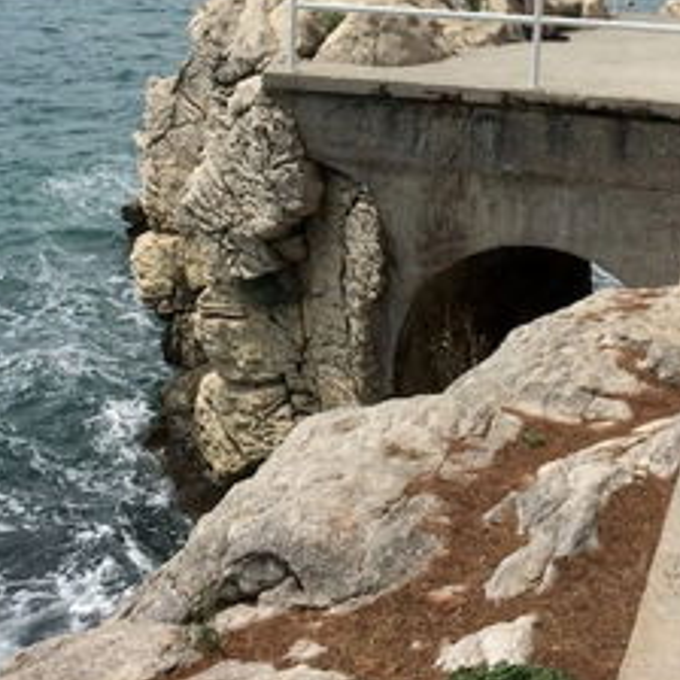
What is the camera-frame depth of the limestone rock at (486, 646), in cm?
455.1
